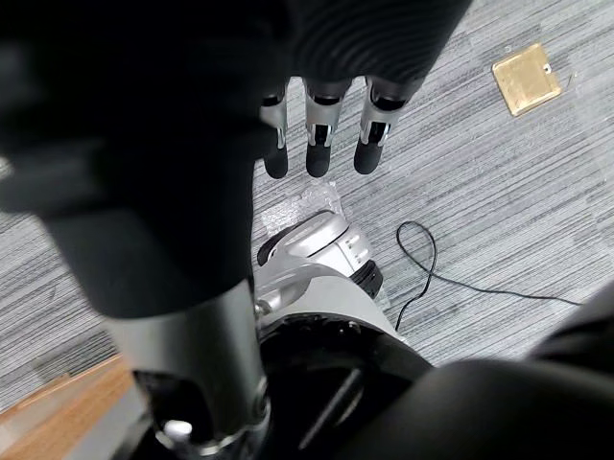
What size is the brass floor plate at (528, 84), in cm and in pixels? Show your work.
Actual size ~ 11.6 cm
Edge pixels: (514, 55), (539, 105)
Size in pixels = sqrt((539 - 514)**2 + (105 - 55)**2) = 56 px
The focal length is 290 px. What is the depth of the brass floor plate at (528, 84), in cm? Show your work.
Depth = focal length * actual size / size in pixels = 290 * 11.6 / 56 = 60.1 cm
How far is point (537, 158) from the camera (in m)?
0.618
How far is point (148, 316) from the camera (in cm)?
6.8
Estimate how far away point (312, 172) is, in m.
0.202
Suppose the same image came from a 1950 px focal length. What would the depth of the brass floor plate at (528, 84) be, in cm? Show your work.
Depth = focal length * actual size / size in pixels = 1950 * 11.6 / 56 = 403.9 cm
